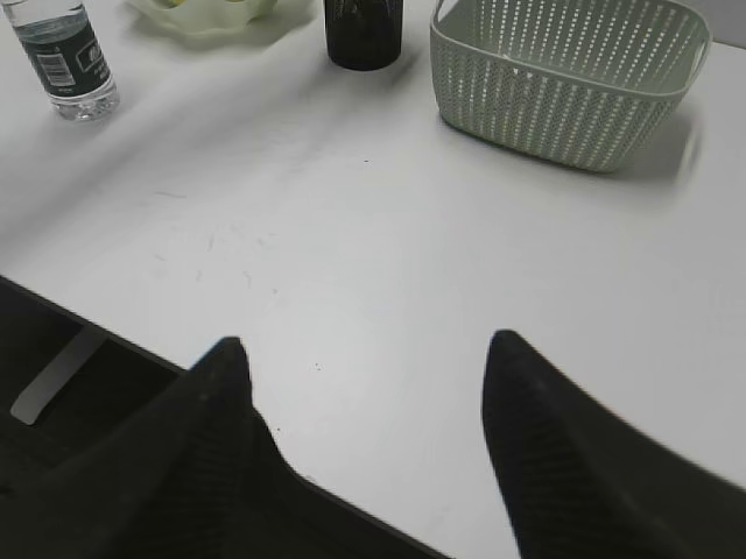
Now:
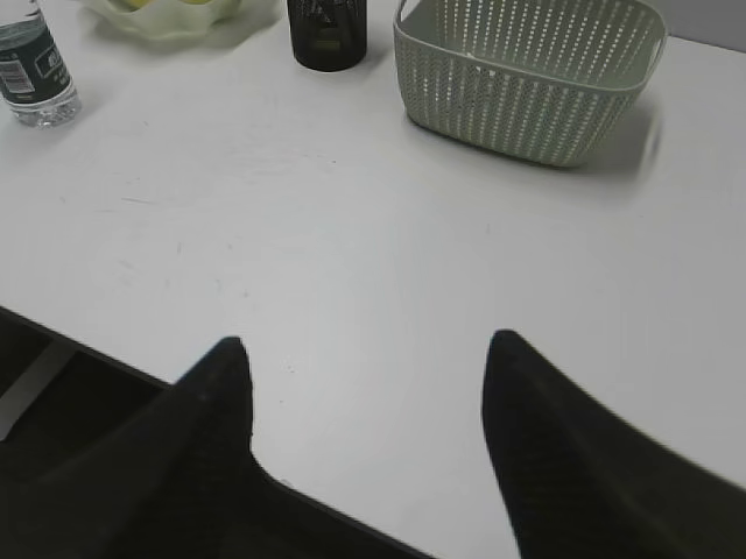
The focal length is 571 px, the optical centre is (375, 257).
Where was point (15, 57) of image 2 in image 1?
[58, 51]
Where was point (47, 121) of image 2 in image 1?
[86, 114]
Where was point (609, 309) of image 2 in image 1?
[643, 318]
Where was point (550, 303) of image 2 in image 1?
[582, 310]
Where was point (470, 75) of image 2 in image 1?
[506, 76]
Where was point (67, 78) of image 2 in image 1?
[106, 72]
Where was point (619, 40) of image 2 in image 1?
[660, 44]
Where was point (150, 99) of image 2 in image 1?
[187, 95]
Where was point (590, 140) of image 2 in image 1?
[628, 145]
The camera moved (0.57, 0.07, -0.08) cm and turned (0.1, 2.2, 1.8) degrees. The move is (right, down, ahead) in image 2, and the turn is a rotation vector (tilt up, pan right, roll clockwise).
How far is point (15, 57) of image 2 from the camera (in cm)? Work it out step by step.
In image 1: (58, 51)
Lens distortion: small
Without the rotation = (58, 51) rotated by (-0.1, -2.2, -1.8) degrees = (22, 58)
Disparity in x = 22 - 15 = 7 px, too small to triangulate
Depth by eye ~ 45.9 cm
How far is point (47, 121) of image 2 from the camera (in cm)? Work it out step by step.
In image 1: (86, 114)
Lens distortion: small
Without the rotation = (86, 114) rotated by (-0.1, -2.2, -1.8) degrees = (54, 122)
Disparity in x = 54 - 47 = 7 px, too small to triangulate
Depth by eye ~ 50.9 cm
